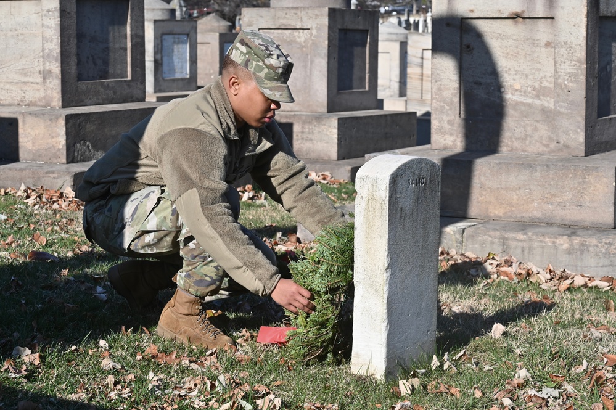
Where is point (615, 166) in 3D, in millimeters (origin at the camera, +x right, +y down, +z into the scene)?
(1918, -243, 8693)

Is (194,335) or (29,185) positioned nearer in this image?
(194,335)

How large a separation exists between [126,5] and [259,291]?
29.4ft

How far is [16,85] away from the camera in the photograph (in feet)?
43.5

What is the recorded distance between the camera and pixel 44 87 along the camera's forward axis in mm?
12921

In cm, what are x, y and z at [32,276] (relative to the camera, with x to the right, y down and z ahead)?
(-154, 40, 776)

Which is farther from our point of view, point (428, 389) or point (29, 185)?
point (29, 185)

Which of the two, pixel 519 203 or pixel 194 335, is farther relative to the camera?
pixel 519 203

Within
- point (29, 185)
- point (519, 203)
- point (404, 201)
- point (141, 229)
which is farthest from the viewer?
point (29, 185)

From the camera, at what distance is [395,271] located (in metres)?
5.32

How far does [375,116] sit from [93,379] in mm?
10147

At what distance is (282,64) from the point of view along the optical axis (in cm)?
572

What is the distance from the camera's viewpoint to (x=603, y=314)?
282 inches

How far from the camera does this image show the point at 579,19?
30.0 ft

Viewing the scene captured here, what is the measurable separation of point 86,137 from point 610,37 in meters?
4.91

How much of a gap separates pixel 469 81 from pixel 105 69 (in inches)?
191

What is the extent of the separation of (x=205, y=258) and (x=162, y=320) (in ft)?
1.59

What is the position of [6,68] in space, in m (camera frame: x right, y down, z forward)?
(-2.88, -1.30, 13.31)

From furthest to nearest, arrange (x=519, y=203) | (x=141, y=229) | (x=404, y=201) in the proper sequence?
1. (x=519, y=203)
2. (x=141, y=229)
3. (x=404, y=201)

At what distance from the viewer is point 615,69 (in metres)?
10.3

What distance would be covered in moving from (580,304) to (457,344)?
1421mm

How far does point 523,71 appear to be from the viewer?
31.7ft

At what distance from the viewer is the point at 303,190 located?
21.5 ft
